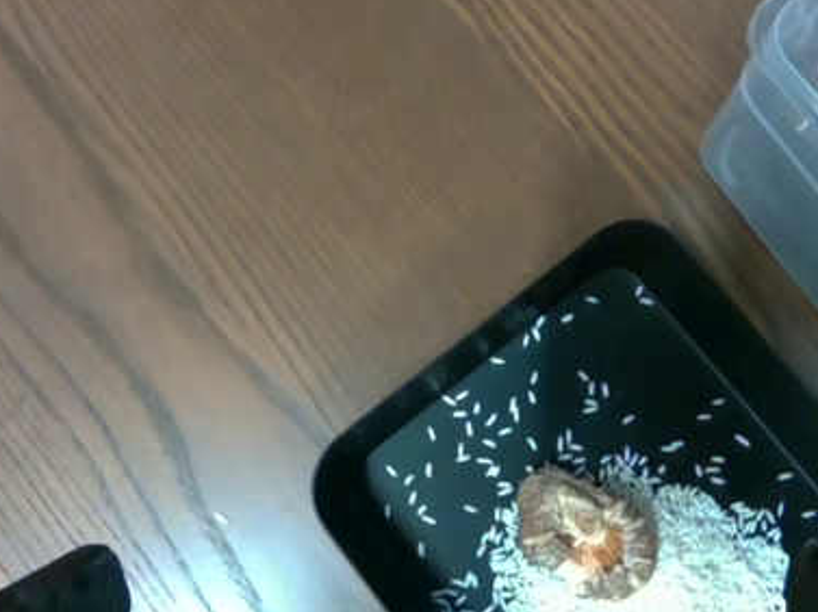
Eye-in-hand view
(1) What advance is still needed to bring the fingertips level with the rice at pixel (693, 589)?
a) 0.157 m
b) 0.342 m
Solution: a) 0.157 m
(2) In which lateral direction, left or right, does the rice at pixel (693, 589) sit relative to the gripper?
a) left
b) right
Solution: b) right
